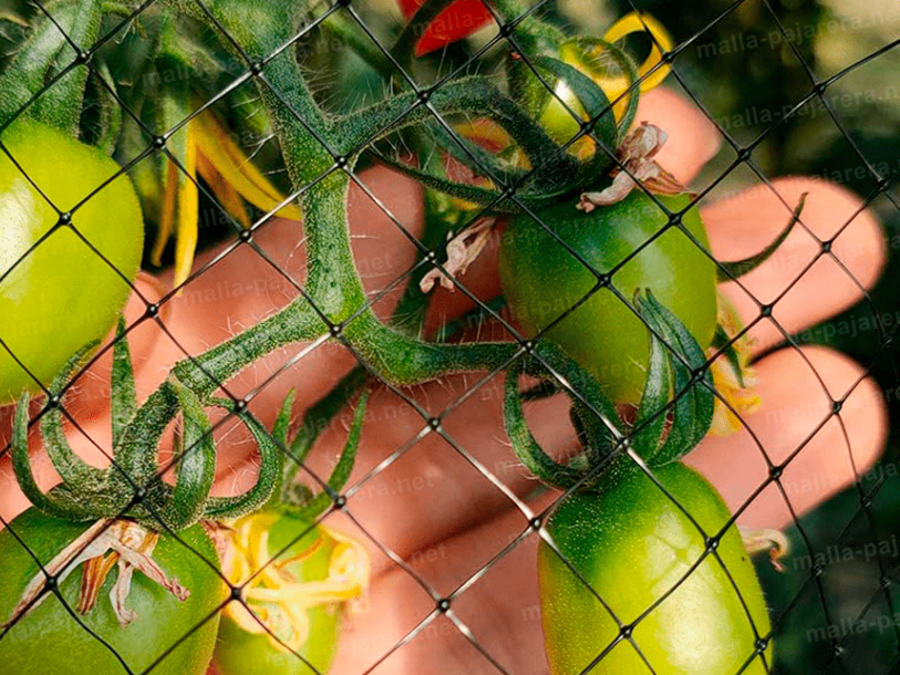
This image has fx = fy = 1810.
**Question:** What's the distance from my viewpoint to the tomato calyx at <143, 454>, in inches?
**Answer:** 8.0

**Question:** the surface at <461, 521> vs the green tomato at <663, 616>, which is further away
**Answer:** surface at <461, 521>

**Question:** Calculate the distance from the tomato calyx at <143, 454> to the curled green sepal at <55, 59>. I need it in inches.
**Answer:** 2.0

**Question:** Give me the depth of the surface at <546, 288>. I need it in inches.
**Answer:** 8.5

